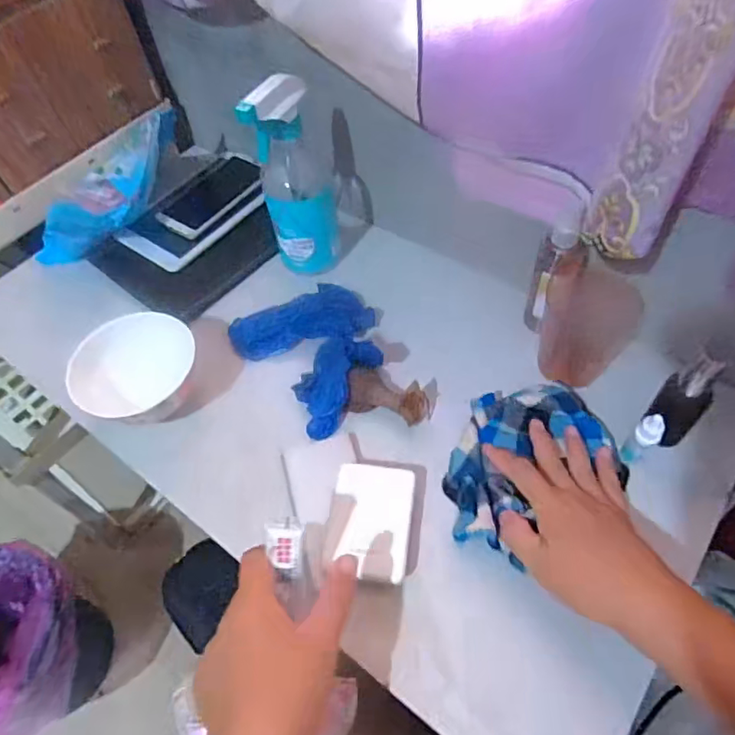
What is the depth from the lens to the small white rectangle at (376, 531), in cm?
46.4
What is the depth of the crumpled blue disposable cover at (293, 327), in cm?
59.3
